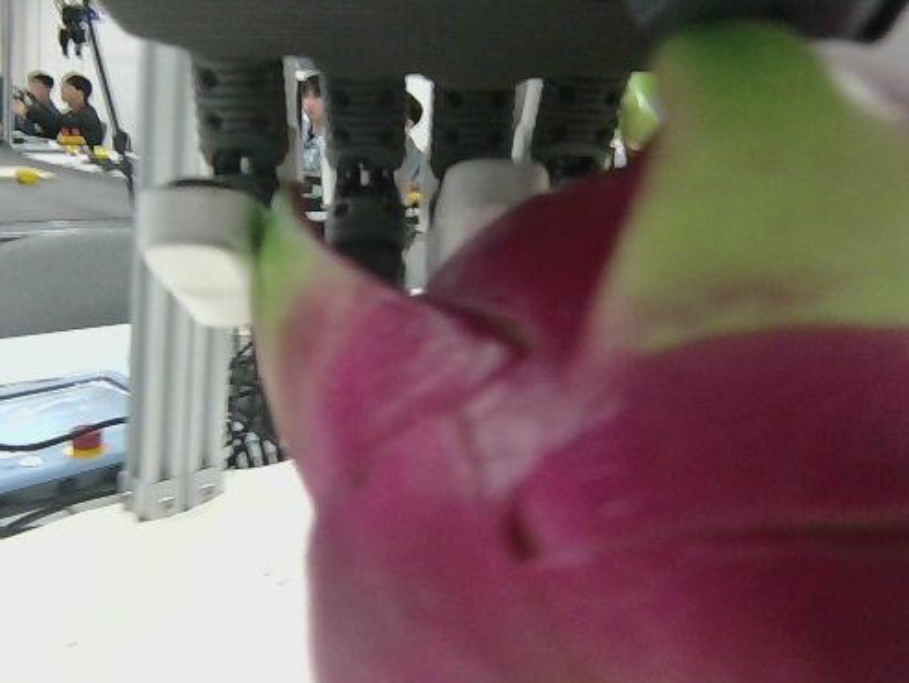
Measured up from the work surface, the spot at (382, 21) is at 0.300 meters.
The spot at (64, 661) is 0.000 meters above the work surface.
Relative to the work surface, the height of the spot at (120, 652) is 0.000 meters.
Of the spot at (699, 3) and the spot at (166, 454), the spot at (699, 3) is higher.
